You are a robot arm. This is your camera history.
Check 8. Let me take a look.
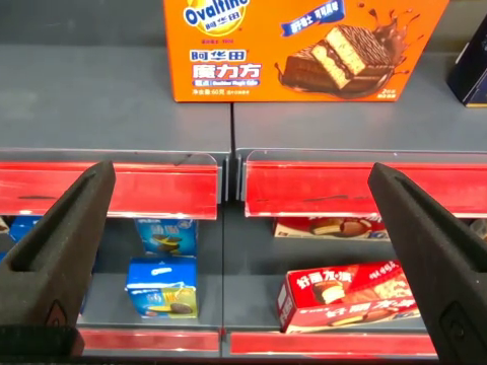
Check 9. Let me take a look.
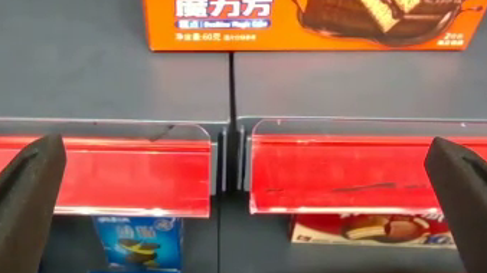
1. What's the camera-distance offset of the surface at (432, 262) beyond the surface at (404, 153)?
The surface at (432, 262) is farther by 400 mm.
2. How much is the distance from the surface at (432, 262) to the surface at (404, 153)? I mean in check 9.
roughly 466 mm
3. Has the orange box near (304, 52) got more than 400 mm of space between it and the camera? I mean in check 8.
No
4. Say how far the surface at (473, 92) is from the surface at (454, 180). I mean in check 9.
Straight line: 164 mm.
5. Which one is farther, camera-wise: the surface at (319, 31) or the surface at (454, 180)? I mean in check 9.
The surface at (319, 31), it's more distant.
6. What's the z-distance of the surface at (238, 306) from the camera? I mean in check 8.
Approximately 578 mm.
